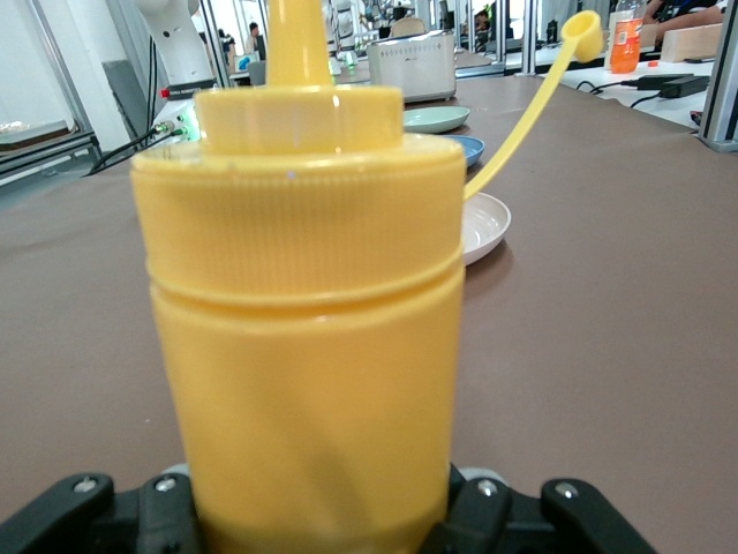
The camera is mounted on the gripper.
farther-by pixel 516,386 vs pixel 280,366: 0.185m
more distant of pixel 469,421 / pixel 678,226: pixel 678,226
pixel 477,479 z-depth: 0.110m
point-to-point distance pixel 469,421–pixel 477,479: 0.134m
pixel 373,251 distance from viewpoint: 0.069m
